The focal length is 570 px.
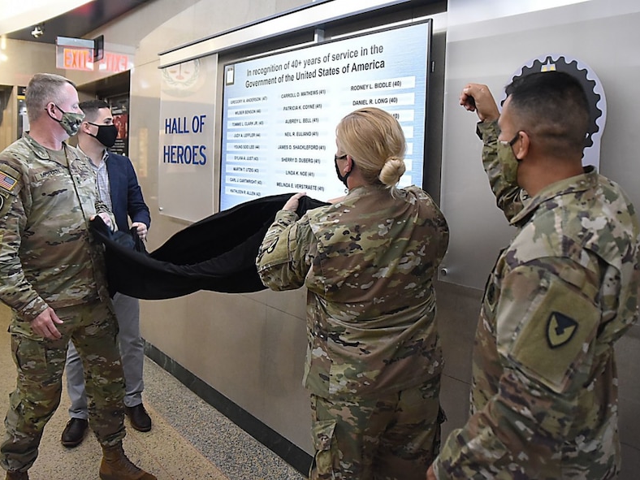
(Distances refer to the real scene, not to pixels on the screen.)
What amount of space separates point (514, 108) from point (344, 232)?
0.57 meters

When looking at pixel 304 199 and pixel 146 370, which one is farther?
pixel 146 370

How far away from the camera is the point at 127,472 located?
2546mm

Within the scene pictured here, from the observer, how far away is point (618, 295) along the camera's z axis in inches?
44.4

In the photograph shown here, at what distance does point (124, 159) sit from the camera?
3142 millimetres

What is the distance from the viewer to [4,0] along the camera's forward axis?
19.4 feet

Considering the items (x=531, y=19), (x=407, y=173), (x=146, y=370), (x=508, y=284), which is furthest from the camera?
(x=146, y=370)

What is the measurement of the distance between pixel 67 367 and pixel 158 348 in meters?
1.19

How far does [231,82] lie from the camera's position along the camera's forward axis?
10.3 feet

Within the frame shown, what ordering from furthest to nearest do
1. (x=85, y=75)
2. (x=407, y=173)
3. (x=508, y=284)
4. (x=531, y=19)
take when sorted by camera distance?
(x=85, y=75)
(x=407, y=173)
(x=531, y=19)
(x=508, y=284)

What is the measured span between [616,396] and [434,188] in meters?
1.03

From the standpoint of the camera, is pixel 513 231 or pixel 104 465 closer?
pixel 513 231

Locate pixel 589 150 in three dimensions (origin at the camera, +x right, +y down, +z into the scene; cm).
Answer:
(76, -25, 163)

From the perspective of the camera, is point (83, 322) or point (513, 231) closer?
point (513, 231)

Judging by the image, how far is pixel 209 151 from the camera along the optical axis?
343cm

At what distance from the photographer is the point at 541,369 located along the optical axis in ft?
3.48

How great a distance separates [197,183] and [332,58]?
147 cm

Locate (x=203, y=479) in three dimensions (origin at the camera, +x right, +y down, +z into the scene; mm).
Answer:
(-545, 1120, 2663)

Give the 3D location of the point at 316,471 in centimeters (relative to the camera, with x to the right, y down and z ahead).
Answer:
(-1, 70, 174)

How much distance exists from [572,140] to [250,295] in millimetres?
2265

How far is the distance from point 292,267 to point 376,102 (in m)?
0.87

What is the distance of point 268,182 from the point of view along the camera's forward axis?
2874 mm

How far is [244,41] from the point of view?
2.99 meters
